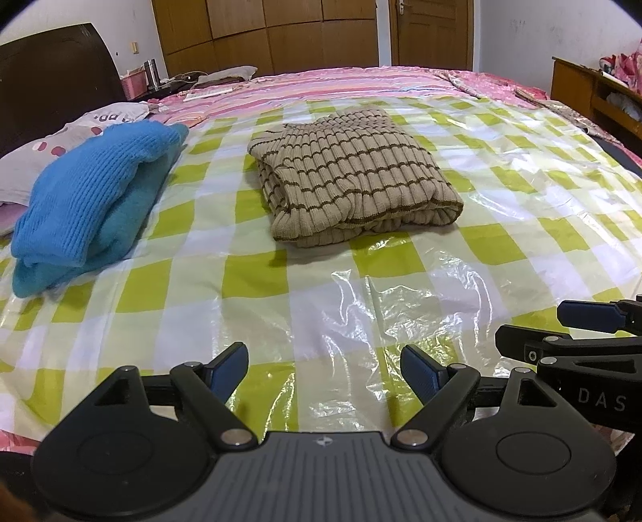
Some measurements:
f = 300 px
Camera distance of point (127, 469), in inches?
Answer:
Roughly 1.6 in from the viewpoint.
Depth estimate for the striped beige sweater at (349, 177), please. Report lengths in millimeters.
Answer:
262 mm from the camera.
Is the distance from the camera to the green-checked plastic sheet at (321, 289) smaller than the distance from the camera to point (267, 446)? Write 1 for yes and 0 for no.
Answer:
0
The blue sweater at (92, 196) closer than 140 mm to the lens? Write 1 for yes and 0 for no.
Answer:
0
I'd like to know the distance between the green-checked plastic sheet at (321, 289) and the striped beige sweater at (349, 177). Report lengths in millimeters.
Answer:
I get 107 mm.
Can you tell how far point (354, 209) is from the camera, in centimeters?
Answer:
Its depth is about 24.7 cm.
